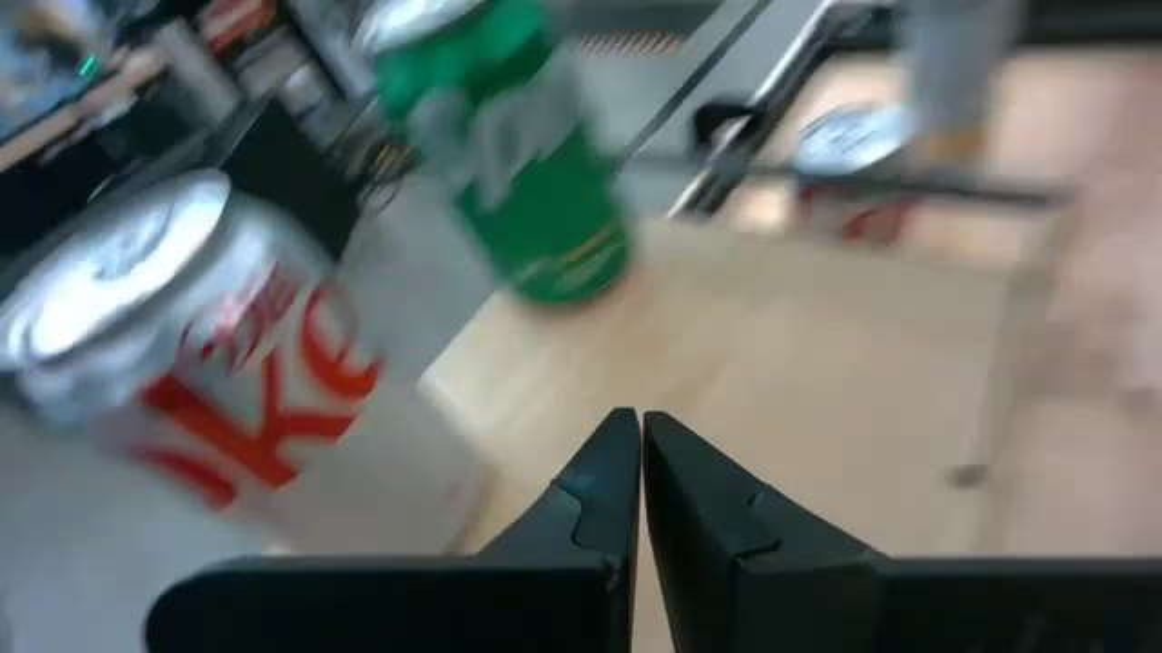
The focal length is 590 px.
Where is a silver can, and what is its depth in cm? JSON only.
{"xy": [854, 142], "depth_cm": 29.8}
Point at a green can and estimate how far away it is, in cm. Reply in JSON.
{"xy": [474, 71], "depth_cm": 17.2}
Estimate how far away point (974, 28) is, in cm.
33.8
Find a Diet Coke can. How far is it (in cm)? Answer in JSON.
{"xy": [187, 352], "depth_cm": 10.7}
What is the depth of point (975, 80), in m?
0.360
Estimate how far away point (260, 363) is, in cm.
11.3
